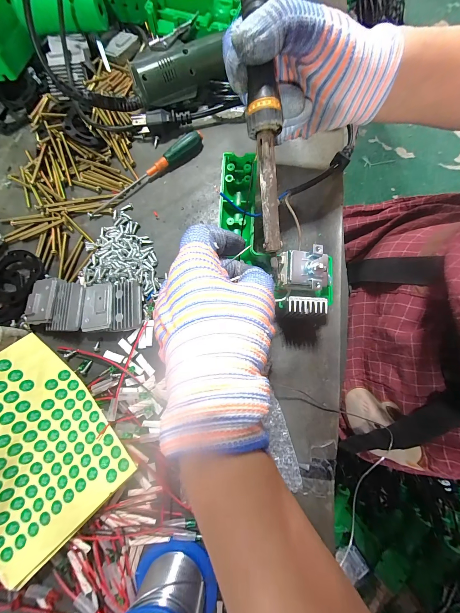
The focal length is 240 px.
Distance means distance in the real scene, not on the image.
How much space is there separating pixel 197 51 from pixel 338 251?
0.895ft

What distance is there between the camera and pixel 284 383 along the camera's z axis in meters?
0.224

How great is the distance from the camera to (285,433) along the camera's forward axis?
0.691ft

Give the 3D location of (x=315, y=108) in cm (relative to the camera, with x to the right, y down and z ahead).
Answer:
(7.2, -16.6, 20.3)

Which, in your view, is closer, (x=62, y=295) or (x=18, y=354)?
(x=18, y=354)

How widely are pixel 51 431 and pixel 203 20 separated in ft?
1.718

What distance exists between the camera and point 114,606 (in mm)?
186

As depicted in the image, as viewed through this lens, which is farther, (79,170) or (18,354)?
(79,170)

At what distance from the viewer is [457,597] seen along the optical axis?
498mm

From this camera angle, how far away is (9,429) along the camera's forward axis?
19.9 centimetres

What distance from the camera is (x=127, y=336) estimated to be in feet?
0.780

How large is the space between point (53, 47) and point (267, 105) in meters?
0.332

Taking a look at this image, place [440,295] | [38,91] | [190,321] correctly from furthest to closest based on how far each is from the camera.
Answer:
1. [38,91]
2. [440,295]
3. [190,321]

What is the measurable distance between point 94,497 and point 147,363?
0.109 m

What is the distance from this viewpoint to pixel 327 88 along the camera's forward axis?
18.1 centimetres

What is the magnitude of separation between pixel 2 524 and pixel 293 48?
40.7cm

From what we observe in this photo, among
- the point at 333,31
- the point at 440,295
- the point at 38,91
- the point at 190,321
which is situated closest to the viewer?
the point at 190,321

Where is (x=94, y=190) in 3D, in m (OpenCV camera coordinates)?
(-0.157, -0.135, 0.281)

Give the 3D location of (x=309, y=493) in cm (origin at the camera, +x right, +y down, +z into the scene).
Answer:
(6.7, 15.7, 20.3)

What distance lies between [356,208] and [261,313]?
402 mm

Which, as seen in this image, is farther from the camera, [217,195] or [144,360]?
[217,195]

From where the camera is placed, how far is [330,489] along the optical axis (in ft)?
0.675

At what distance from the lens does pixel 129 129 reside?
11.35 inches
